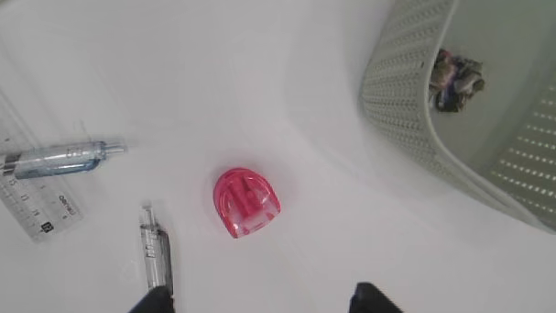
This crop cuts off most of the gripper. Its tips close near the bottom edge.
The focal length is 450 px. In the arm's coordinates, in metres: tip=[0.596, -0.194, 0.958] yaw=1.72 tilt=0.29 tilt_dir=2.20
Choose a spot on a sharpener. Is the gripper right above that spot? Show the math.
Sharpener: at (245, 201)
Where the gripper would land: (184, 167)
Error right in the picture ≈ 0.035 m
Error up in the picture ≈ -0.019 m
Picture right, in the arm's axes = (cos(yaw), sin(yaw)) = (cos(1.72), sin(1.72)) = (-0.149, 0.989)
Picture up, in the arm's axes = (-sin(yaw), cos(yaw)) = (-0.989, -0.149)
Move = error right * picture right + error up * picture up = 0.035 * (-0.149, 0.989) + (-0.019) * (-0.989, -0.149) = (0.014, 0.037) m
New position = tip + move = (0.596, -0.194) + (0.014, 0.037) = (0.610, -0.157) m
Distance to move = sqrt(0.014^2 + 0.037^2) = 0.040 m
Lined up (within 0.02 m)? 0.040 >= 0.02, so no
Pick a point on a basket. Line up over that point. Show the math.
Basket: at (401, 102)
Where the gripper would land: (184, 167)
Error right in the picture ≈ 0.103 m
Error up in the picture ≈ 0.042 m
Picture right, in the arm's axes = (cos(yaw), sin(yaw)) = (cos(1.72), sin(1.72)) = (-0.149, 0.989)
Picture up, in the arm's axes = (-sin(yaw), cos(yaw)) = (-0.989, -0.149)
Move = error right * picture right + error up * picture up = 0.103 * (-0.149, 0.989) + 0.042 * (-0.989, -0.149) = (-0.057, 0.096) m
New position = tip + move = (0.596, -0.194) + (-0.057, 0.096) = (0.539, -0.098) m
Distance to move = sqrt((-0.057)^2 + 0.096^2) = 0.112 m
Lined up to begin with (within 0.02 m)? 0.112 >= 0.02, so no
